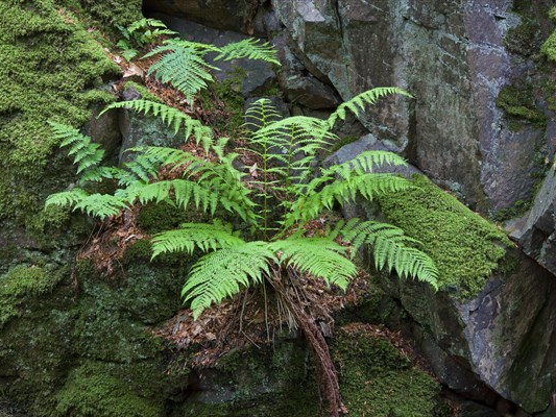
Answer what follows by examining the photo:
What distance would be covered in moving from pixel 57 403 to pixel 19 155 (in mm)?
1792

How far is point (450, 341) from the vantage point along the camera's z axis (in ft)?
14.2

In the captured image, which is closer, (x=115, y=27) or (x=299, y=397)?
(x=299, y=397)

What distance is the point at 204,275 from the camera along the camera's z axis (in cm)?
363

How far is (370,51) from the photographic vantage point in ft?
17.1

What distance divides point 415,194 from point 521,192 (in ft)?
2.45

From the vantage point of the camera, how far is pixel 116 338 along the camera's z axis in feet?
14.4

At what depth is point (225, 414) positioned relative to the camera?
421cm

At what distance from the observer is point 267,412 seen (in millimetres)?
4281

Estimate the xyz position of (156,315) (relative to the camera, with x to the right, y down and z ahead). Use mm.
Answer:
(-853, 754, 4448)

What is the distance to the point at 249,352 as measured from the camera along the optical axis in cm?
426

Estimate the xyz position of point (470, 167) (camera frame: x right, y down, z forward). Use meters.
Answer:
(1.46, -0.31, 4.82)

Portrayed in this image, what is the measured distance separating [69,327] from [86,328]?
0.12 metres

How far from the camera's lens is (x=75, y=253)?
4556mm

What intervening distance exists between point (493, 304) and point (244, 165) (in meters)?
2.17

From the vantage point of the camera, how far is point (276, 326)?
4274mm

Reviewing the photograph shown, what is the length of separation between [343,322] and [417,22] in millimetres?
2403

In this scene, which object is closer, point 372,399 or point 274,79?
point 372,399

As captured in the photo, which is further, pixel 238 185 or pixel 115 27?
pixel 115 27

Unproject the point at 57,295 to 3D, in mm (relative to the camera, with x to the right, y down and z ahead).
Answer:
(-1560, 617, 4460)

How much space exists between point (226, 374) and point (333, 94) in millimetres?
2626
